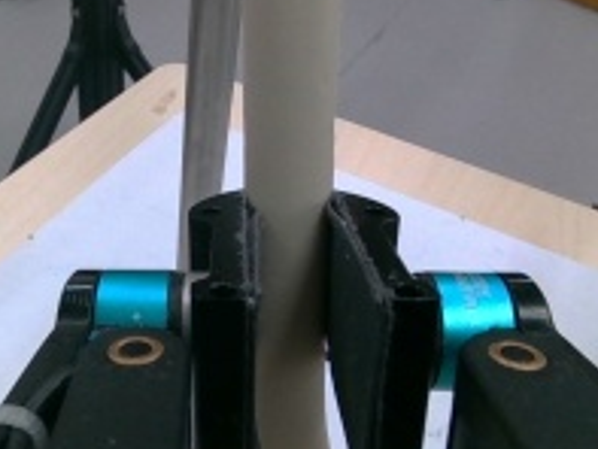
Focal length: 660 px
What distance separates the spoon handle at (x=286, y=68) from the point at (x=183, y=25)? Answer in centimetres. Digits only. 213.4
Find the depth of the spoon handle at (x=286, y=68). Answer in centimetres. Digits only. 9.2
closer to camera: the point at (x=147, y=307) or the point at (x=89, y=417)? point at (x=89, y=417)
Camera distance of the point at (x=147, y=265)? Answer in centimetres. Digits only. 43.3
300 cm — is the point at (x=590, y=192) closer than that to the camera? yes
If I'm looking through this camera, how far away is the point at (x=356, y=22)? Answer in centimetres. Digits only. 231.8
